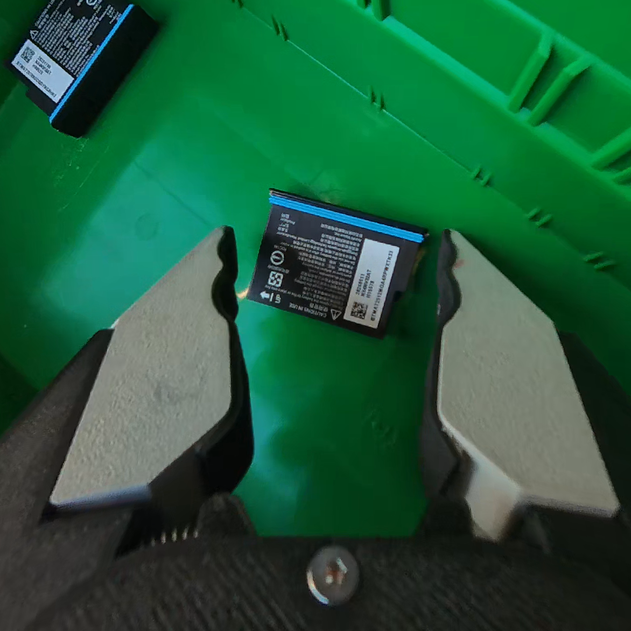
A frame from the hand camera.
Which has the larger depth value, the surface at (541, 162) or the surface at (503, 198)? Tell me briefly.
The surface at (503, 198) is the more distant one.

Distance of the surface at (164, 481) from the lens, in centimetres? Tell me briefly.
The camera is 6.7 cm from the surface at (164, 481).

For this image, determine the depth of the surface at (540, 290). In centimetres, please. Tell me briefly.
It's roughly 14.3 cm from the lens.

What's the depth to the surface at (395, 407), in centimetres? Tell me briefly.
I'd estimate 15.7 cm.

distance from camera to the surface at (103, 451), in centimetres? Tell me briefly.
Maybe 7.2 cm.

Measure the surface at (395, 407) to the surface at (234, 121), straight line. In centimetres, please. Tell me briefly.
I get 12.3 cm.

